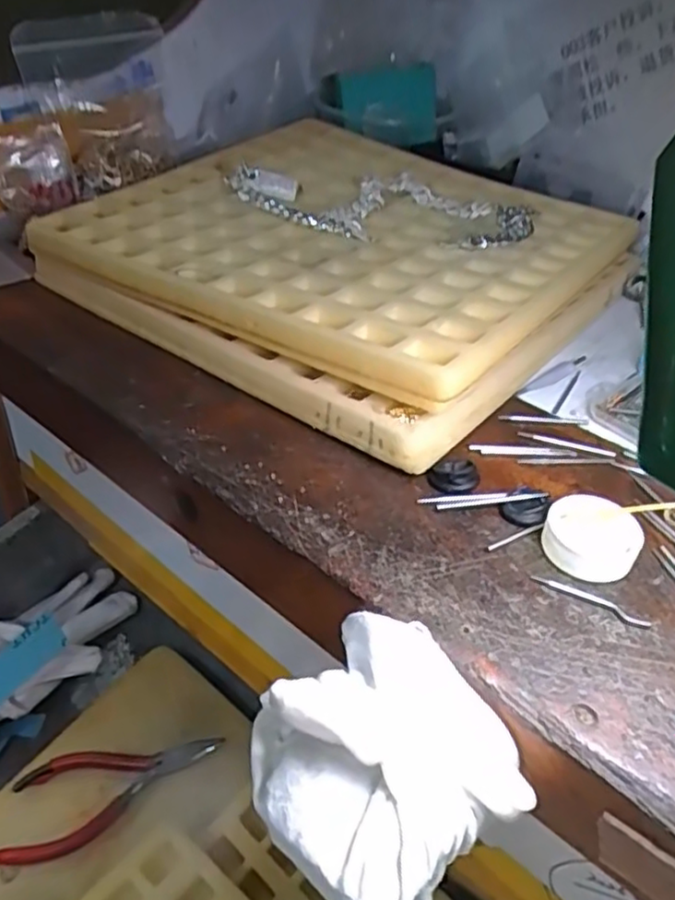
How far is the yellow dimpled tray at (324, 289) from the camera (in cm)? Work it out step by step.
Edges: (28, 236), (636, 225)
True size: about 34.9 cm
Size in pixels = sqrt((636 - 28)^2 + (236 - 225)^2) = 608 px
Focal length: about 700 px
Depth = focal length * true size / size in pixels = 700 * 34.9 / 608 = 40.2 cm
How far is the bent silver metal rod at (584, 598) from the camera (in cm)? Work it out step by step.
Edges: (537, 576), (651, 627)
True size: about 4.2 cm
Size in pixels = sqrt((651 - 537)^2 + (627 - 576)^2) = 125 px
Depth = focal length * true size / size in pixels = 700 * 4.2 / 125 = 23.5 cm
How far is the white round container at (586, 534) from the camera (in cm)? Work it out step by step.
Edges: (540, 539), (644, 539)
True size: about 3.7 cm
Size in pixels = 644 - 540 = 104 px
Depth = focal length * true size / size in pixels = 700 * 3.7 / 104 = 24.9 cm
